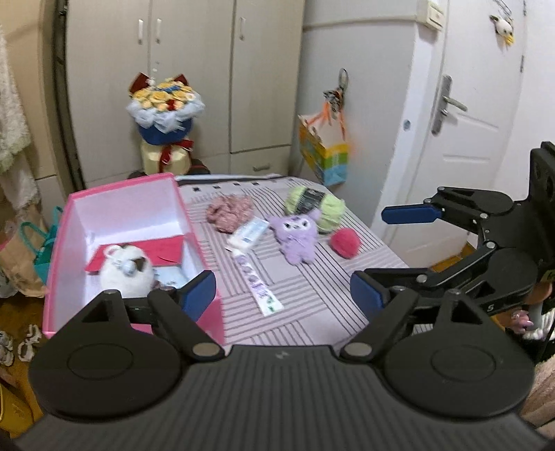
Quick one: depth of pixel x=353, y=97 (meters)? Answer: About 0.903 m.
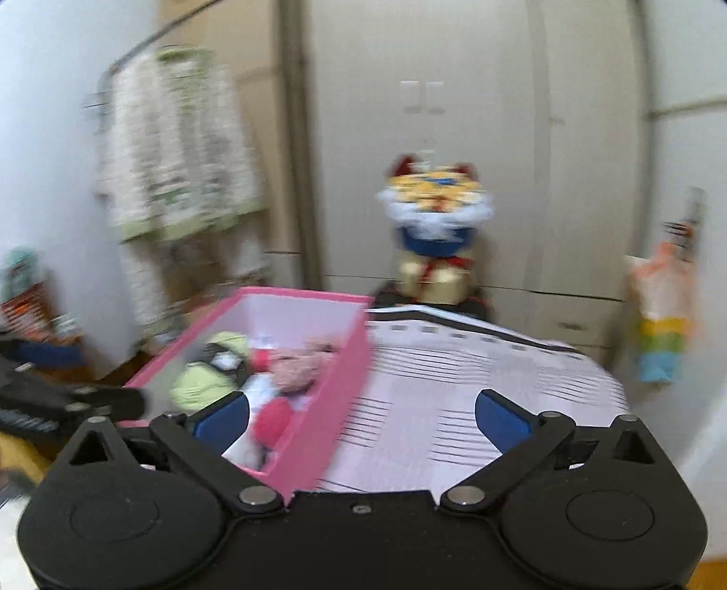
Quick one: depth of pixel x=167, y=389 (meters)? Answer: About 0.373 m.
